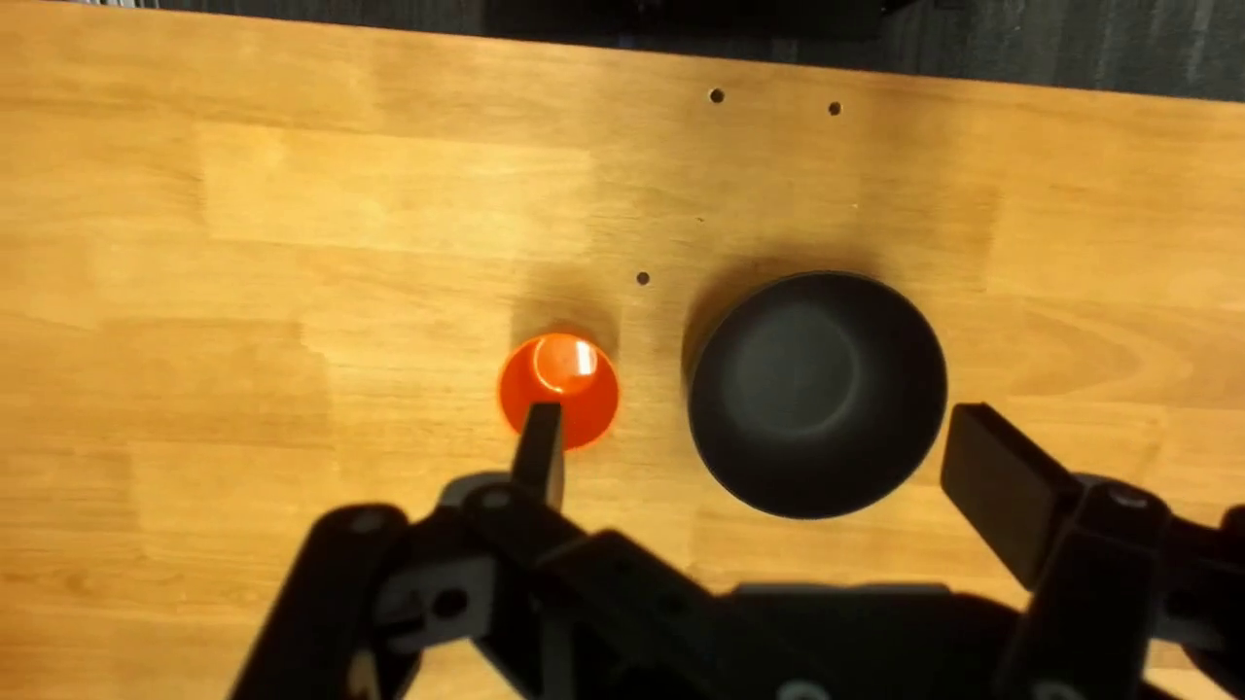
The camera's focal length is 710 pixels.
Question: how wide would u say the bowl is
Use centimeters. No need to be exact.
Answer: 17cm.

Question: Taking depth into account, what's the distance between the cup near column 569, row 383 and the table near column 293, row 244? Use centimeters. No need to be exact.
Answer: 22cm.

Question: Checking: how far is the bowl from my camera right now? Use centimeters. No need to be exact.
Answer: 53cm.

